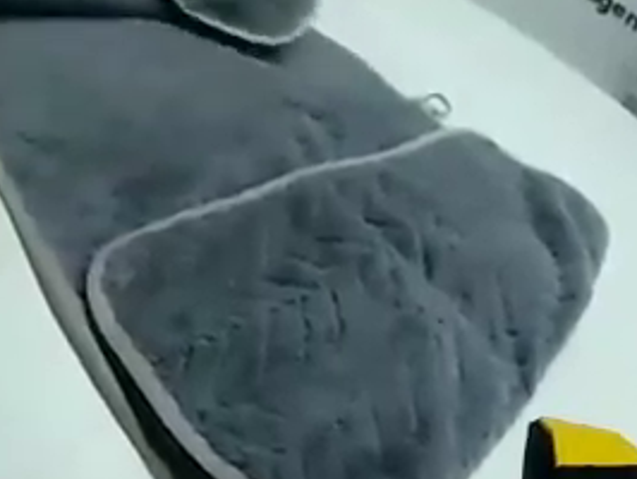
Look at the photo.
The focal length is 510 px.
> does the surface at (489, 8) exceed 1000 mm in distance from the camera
yes
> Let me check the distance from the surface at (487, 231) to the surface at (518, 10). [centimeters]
Straight line: 259.3 cm.
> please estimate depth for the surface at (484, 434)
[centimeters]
18.9 cm from the camera.
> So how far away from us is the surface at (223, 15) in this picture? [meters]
Around 0.368 m.
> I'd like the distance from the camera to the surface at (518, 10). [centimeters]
Roughly 236.9 cm from the viewpoint.
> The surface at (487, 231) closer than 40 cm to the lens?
yes
